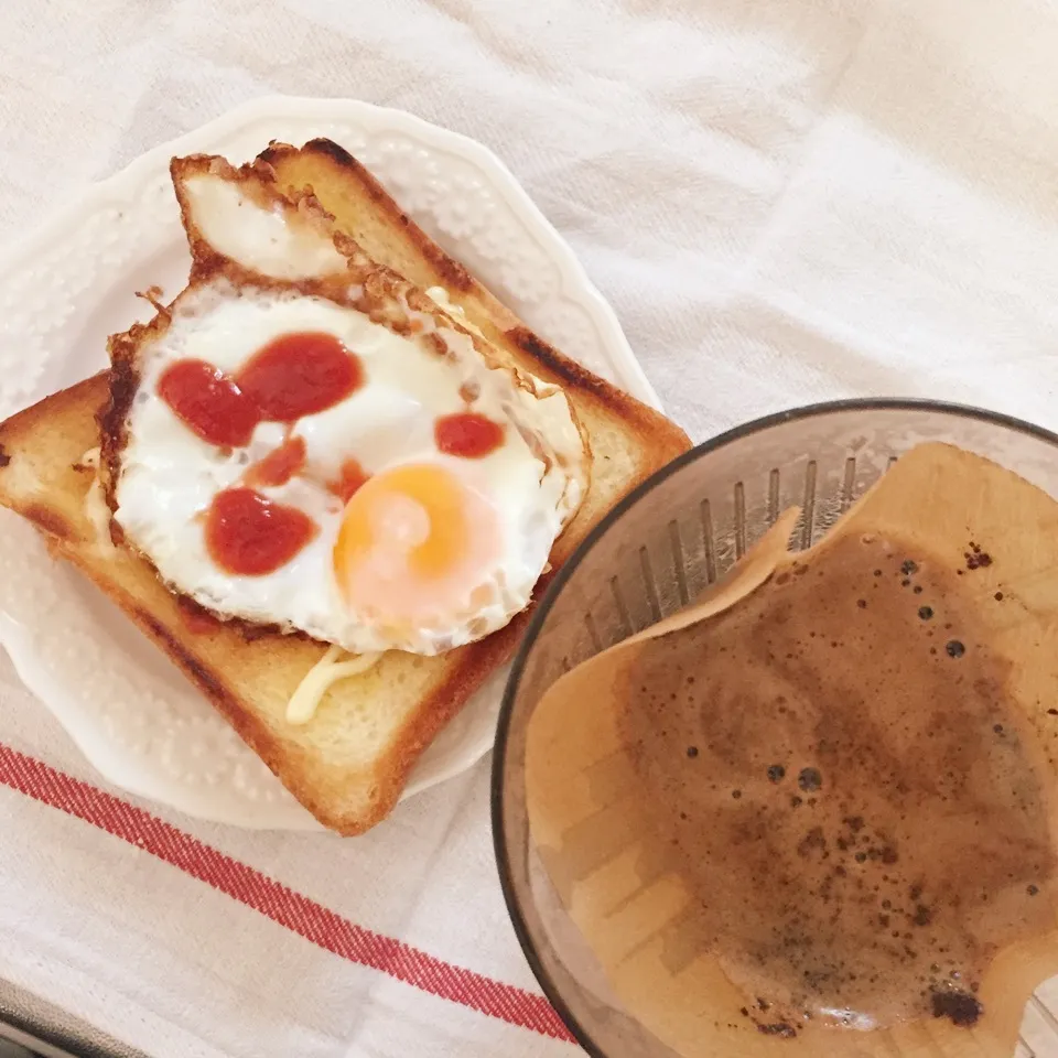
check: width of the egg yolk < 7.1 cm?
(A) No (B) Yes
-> B
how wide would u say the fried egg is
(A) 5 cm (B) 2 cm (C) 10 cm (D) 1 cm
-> C
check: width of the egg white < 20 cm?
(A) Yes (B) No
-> A
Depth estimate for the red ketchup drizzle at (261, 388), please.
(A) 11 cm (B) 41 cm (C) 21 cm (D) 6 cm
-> B
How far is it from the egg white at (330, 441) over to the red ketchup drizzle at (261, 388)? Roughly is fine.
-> 2 cm.
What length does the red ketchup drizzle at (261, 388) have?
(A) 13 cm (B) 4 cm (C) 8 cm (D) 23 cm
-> B
